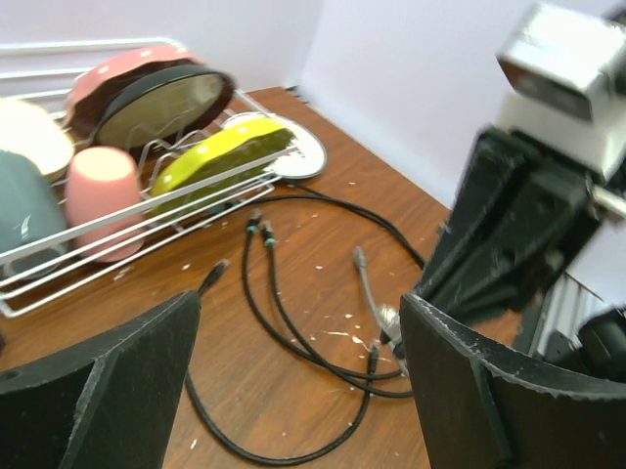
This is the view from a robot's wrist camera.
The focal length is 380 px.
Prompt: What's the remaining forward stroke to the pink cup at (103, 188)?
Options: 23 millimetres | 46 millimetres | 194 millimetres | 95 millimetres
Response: 194 millimetres

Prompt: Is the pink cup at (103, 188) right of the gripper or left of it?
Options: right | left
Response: left

